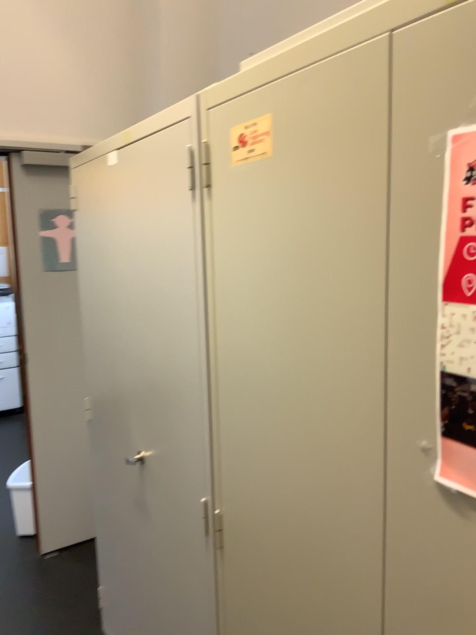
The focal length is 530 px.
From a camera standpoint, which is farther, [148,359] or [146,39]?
[146,39]

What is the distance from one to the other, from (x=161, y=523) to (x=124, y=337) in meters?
0.55

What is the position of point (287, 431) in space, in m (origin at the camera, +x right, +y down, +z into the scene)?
(0.09, 0.21, 0.93)

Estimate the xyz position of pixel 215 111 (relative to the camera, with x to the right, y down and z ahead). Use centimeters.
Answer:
(-4, -38, 101)

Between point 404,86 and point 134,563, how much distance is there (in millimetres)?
1633

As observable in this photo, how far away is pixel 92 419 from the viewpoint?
6.78 ft

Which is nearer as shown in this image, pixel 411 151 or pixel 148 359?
pixel 411 151

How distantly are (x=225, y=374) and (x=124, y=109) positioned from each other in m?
2.06

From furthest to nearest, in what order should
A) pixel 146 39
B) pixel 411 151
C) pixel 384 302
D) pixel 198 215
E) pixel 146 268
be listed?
pixel 146 39
pixel 146 268
pixel 198 215
pixel 384 302
pixel 411 151

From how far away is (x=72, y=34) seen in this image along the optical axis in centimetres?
251

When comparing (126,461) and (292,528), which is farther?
(126,461)

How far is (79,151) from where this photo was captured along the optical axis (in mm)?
2521

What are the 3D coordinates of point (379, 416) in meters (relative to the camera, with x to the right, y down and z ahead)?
(0.20, 0.15, 0.74)

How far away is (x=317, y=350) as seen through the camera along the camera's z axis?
83cm

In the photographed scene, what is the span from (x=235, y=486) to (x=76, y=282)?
50.3 inches

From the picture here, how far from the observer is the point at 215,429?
3.77ft

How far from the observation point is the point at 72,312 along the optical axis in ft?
8.71

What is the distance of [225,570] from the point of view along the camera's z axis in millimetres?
1183

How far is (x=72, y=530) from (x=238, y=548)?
199 centimetres

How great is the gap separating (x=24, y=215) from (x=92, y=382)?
95cm

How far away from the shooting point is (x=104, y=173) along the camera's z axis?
1617 millimetres

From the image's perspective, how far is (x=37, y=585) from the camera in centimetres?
246

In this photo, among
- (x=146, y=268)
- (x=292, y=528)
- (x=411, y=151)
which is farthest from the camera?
(x=146, y=268)
